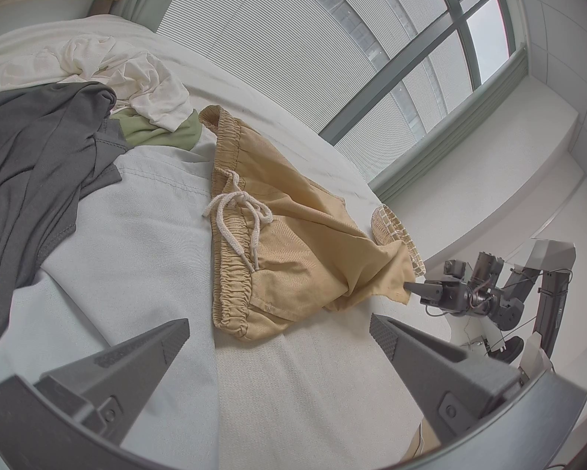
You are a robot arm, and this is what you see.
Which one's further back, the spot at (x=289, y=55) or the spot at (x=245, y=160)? spot at (x=289, y=55)
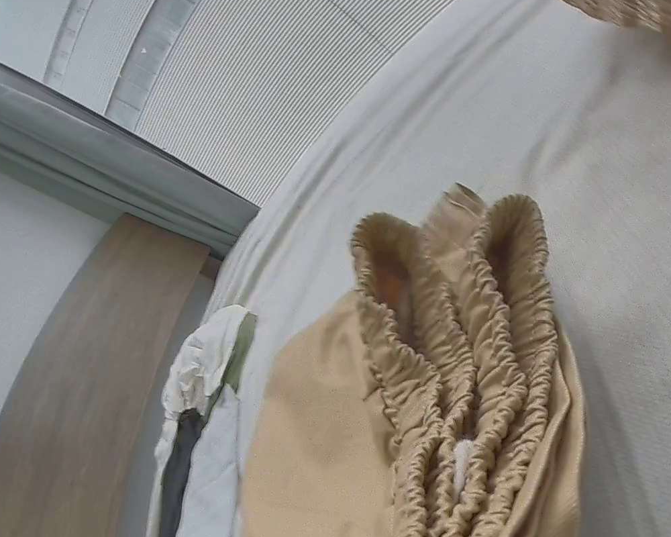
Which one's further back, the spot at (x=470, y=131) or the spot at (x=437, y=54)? spot at (x=437, y=54)
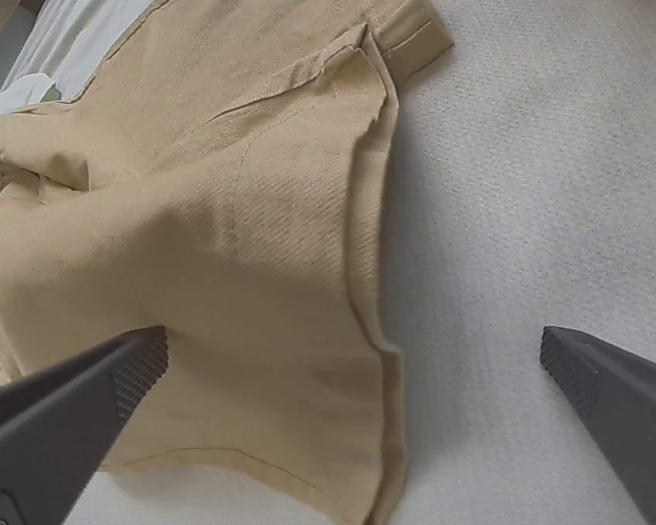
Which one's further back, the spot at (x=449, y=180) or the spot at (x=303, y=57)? spot at (x=303, y=57)
